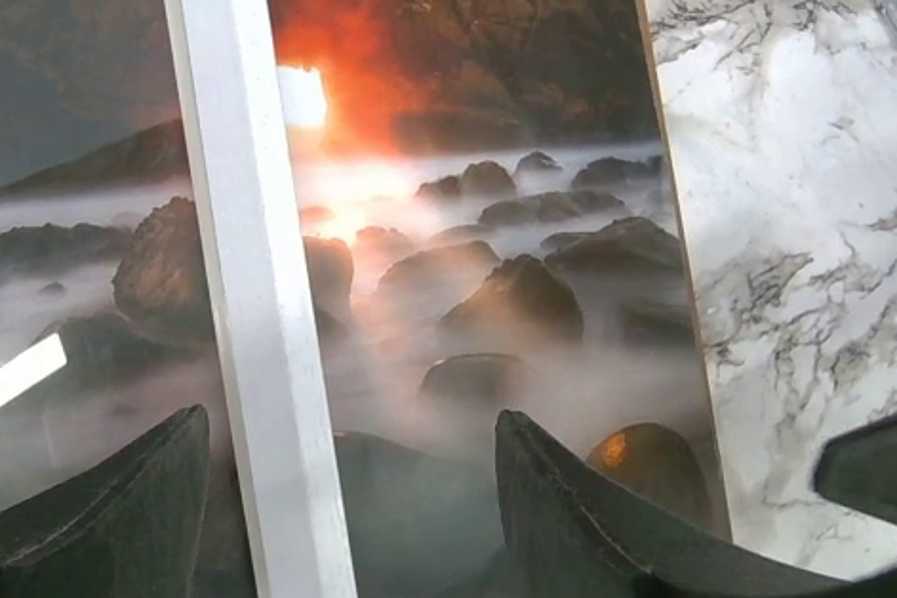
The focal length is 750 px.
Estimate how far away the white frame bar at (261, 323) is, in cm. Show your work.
Physical size ≈ 3.1 cm
Edges: (216, 330), (312, 316)
Size in pixels = √((312 − 216)² + (330 − 316)²) = 97 px
Depth = focal length × physical size ÷ size in pixels = 750 × 3.1 ÷ 97 = 24.0 cm
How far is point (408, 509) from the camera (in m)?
0.26
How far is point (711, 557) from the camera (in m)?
0.08
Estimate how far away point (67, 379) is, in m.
0.23
